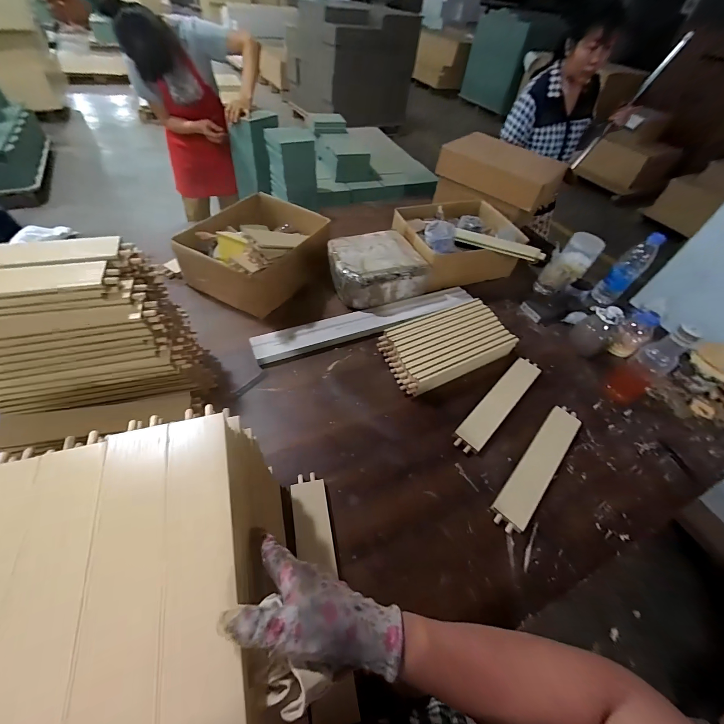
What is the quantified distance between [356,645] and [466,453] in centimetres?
41.8

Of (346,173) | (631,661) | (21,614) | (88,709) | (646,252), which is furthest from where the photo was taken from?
(346,173)

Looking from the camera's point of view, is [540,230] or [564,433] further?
[540,230]

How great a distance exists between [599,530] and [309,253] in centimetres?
81.3

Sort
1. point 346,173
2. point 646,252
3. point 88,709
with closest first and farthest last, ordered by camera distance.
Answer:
point 88,709 < point 646,252 < point 346,173

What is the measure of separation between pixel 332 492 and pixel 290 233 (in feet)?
2.328

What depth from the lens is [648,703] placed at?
0.242m

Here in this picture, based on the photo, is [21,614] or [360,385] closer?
[21,614]

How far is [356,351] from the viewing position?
29.26 inches

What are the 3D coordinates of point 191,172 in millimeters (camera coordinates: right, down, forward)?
(-836, -929, 1587)

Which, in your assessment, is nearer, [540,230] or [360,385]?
[360,385]

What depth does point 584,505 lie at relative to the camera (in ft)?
1.885

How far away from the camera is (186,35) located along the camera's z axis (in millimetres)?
1226

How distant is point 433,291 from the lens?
91.4cm

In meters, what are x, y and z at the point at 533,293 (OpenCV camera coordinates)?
(0.486, -0.193, 0.919)

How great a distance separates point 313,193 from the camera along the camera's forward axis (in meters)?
1.342

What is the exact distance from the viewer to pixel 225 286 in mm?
737

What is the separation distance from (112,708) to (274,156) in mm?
1487

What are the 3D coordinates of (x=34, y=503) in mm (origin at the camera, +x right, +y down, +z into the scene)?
(-288, 125, 286)

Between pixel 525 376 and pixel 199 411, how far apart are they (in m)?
0.671

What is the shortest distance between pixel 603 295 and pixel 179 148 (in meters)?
1.830

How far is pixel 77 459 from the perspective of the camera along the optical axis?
30.9cm

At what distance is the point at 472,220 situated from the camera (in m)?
0.896
